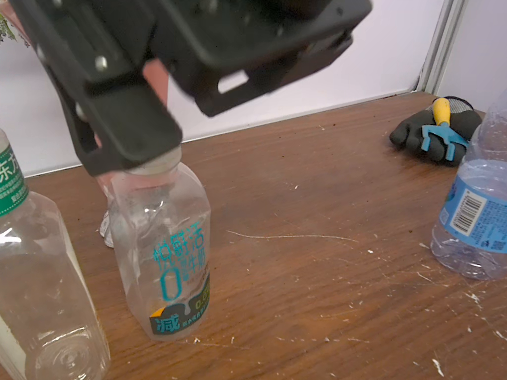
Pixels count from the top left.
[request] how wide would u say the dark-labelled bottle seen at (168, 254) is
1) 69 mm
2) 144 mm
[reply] 1)
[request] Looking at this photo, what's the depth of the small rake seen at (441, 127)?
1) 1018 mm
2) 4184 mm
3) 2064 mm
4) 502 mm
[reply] 4)
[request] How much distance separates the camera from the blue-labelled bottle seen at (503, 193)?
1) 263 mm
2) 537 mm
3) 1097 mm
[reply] 1)
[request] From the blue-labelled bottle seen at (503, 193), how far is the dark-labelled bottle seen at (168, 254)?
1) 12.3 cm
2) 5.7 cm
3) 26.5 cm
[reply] 3)
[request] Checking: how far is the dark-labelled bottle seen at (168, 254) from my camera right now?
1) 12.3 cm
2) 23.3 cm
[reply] 2)
